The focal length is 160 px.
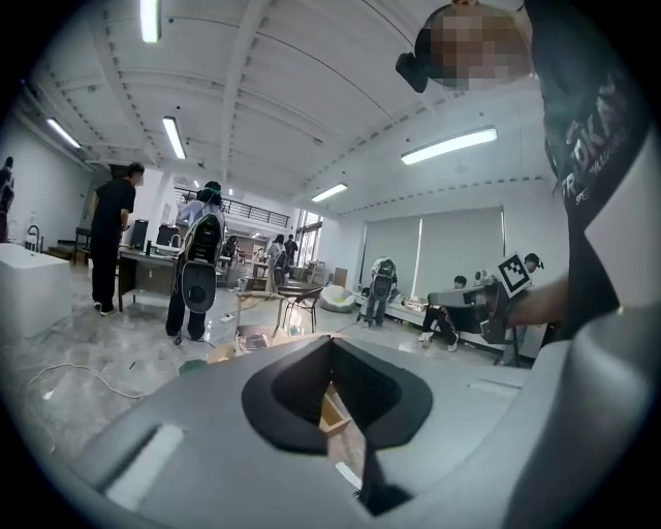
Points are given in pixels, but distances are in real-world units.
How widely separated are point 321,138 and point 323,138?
0.03m

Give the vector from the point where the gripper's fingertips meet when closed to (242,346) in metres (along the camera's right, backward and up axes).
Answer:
(-0.441, -0.553, -0.369)

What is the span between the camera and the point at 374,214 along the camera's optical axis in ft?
14.19

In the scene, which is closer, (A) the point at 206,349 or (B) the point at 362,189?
(A) the point at 206,349

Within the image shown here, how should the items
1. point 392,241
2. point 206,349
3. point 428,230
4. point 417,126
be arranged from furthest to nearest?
1. point 392,241
2. point 428,230
3. point 417,126
4. point 206,349

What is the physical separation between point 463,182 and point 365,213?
2781 millimetres

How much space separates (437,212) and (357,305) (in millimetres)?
3090

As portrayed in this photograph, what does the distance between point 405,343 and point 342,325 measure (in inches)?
43.80

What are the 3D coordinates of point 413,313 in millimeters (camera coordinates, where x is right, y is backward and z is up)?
(1799, -3008, -1101)

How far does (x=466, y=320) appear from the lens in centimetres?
23.7

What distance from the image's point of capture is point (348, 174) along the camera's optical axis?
9.567 ft

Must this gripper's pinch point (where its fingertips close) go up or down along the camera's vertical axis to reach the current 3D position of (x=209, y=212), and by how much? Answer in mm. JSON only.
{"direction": "up", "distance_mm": 526}

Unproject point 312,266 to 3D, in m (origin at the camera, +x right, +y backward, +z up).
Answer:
(-0.613, -5.628, -0.143)

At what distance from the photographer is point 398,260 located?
3740 millimetres

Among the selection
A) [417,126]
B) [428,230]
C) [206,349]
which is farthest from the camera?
[428,230]

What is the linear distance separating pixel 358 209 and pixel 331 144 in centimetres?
278.6

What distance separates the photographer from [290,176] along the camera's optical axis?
10.832ft

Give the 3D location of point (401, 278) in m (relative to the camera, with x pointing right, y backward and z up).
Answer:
(1.753, -3.595, -0.399)

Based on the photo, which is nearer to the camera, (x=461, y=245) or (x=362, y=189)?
(x=461, y=245)

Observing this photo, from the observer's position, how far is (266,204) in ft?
19.81

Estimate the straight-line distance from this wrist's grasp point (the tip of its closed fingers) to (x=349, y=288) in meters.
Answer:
4.76

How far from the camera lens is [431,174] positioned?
231.1 centimetres

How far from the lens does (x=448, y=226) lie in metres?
2.81

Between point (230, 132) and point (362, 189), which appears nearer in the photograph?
point (230, 132)

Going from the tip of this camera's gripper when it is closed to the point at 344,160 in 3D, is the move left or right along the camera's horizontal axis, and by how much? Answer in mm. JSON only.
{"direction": "right", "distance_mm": 253}

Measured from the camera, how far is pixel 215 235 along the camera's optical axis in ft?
4.17

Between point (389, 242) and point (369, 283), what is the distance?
51.50 inches
